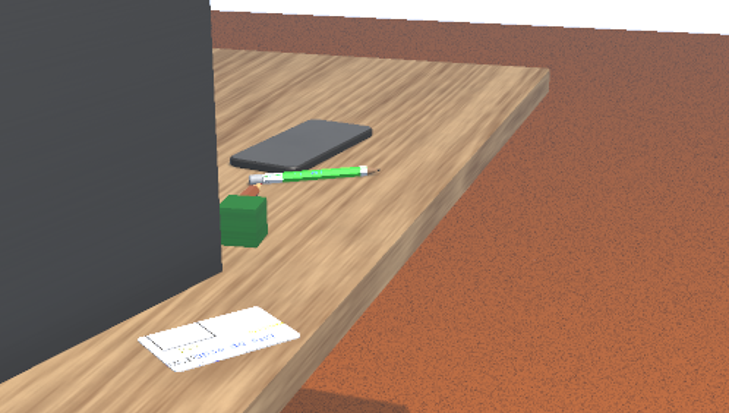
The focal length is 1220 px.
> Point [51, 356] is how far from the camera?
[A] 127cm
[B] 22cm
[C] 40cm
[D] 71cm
[D]
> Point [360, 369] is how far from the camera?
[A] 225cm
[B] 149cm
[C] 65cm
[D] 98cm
[A]
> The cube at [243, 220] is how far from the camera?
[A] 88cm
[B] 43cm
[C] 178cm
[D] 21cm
[A]
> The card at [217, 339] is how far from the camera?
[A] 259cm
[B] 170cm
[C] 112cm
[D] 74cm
[D]
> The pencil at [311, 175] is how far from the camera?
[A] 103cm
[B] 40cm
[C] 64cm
[A]
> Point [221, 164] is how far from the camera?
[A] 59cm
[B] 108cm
[B]
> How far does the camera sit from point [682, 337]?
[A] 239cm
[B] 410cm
[A]
